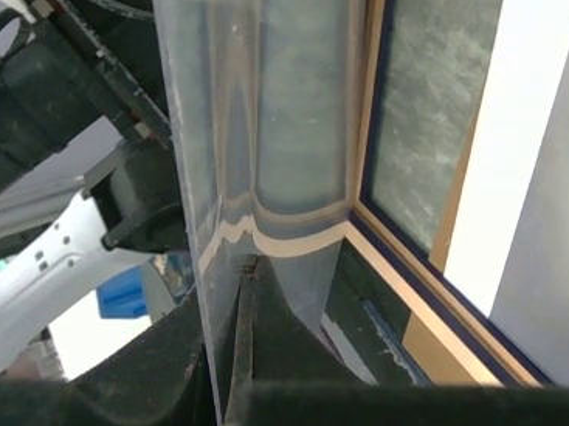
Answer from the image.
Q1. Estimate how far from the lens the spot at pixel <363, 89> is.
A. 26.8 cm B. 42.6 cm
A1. B

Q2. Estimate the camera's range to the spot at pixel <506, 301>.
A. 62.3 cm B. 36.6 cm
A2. B

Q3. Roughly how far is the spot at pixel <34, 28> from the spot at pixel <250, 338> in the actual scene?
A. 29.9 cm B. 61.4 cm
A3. A

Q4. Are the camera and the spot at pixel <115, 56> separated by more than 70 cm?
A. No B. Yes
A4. A

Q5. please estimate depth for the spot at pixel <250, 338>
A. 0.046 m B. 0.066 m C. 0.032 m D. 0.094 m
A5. D

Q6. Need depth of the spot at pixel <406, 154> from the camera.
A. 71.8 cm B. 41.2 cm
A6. B

